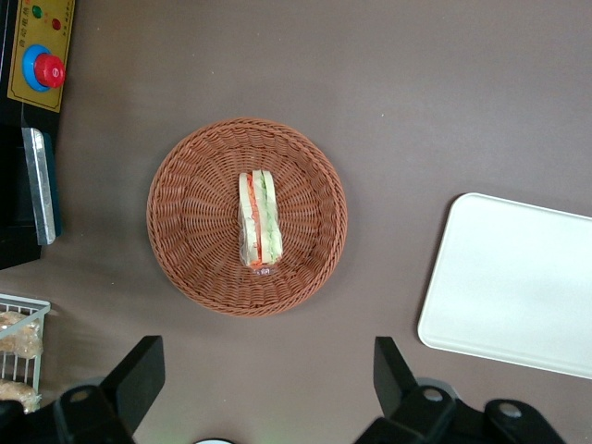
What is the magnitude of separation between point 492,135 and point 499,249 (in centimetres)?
18.1

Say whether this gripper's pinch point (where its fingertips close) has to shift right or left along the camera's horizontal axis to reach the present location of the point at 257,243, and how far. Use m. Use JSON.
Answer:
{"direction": "left", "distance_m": 0.041}

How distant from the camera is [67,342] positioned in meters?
0.612

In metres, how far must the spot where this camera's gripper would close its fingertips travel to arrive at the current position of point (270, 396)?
0.522

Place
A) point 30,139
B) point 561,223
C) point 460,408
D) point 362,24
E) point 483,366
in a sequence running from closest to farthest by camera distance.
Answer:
point 460,408
point 30,139
point 362,24
point 561,223
point 483,366

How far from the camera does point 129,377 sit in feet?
0.387

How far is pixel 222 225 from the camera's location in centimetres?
56.5

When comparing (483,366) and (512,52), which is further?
(483,366)

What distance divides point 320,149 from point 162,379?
461 mm

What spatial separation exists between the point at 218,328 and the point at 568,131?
0.641 m

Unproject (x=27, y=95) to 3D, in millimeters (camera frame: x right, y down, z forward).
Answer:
(-365, -177, 481)

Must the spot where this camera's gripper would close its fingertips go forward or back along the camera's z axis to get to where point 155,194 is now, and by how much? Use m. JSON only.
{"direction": "forward", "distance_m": 0.353}

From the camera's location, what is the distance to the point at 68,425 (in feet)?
0.298

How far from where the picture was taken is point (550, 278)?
582 mm

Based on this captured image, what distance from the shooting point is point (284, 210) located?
56.0 cm

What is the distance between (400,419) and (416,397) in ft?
0.047

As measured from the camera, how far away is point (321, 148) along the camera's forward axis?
56.0 centimetres

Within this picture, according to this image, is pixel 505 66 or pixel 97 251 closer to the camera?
pixel 505 66

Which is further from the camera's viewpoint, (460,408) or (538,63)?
(538,63)

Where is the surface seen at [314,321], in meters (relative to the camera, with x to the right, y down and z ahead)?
(0.028, 0.159, 0.603)

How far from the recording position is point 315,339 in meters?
0.607

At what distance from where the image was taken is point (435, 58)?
1.768 feet

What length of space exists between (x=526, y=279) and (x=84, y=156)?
73.9 centimetres

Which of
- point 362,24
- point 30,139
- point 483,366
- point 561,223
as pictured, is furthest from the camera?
point 483,366

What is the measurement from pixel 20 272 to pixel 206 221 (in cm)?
33.0

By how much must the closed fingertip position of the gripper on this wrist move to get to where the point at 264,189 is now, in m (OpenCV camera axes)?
(-0.037, -0.106, 0.352)

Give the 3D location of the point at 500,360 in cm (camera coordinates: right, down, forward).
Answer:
(34.2, 22.6, 60.3)
